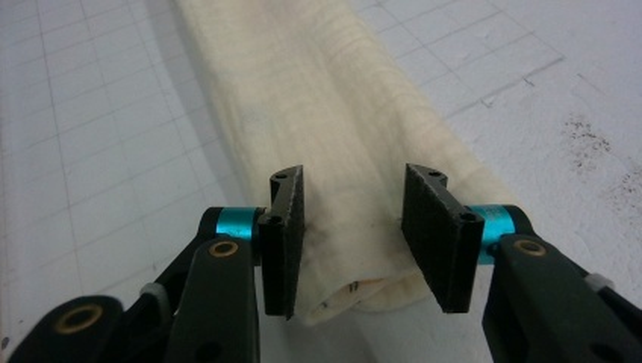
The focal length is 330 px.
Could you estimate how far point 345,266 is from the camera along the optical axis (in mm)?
90

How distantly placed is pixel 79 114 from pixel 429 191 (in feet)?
0.513

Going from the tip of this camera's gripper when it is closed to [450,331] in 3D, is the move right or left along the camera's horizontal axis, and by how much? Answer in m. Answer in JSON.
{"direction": "right", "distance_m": 0.030}

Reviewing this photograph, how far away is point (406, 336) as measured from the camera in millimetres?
97

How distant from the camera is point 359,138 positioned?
12.0 centimetres

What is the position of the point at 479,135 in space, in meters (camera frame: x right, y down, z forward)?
(0.063, -0.018, 0.130)

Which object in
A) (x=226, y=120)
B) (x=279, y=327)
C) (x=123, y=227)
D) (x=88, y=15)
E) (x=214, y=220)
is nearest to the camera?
(x=214, y=220)

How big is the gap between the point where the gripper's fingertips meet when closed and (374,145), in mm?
22

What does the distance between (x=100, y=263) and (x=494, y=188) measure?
0.134 metres

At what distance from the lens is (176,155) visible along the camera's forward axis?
0.134 m

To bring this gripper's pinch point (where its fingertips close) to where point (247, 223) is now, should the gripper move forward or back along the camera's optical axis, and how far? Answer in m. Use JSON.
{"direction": "back", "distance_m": 0.036}

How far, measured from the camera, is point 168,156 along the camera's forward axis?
134 millimetres

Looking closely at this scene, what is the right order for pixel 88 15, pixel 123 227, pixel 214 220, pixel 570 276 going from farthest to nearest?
1. pixel 88 15
2. pixel 123 227
3. pixel 214 220
4. pixel 570 276

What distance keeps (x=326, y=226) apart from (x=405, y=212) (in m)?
0.023

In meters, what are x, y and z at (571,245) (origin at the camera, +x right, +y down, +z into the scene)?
(0.082, 0.021, 0.107)

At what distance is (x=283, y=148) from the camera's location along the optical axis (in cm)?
12.0

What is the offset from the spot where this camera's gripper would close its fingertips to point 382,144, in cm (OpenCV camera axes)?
(1.3, -1.9, 0.3)

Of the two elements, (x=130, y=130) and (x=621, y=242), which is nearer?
(x=621, y=242)

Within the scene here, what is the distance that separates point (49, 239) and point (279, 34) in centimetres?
13.2

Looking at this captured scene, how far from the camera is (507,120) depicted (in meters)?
0.133

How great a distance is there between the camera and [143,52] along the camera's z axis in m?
0.166

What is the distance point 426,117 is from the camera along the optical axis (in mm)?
124

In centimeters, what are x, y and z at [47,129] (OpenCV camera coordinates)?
(-12.2, -2.3, 14.6)

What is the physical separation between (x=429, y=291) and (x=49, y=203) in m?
0.143

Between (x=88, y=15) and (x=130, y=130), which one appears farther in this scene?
(x=88, y=15)

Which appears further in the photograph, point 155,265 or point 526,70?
point 526,70

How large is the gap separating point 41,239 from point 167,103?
72 millimetres
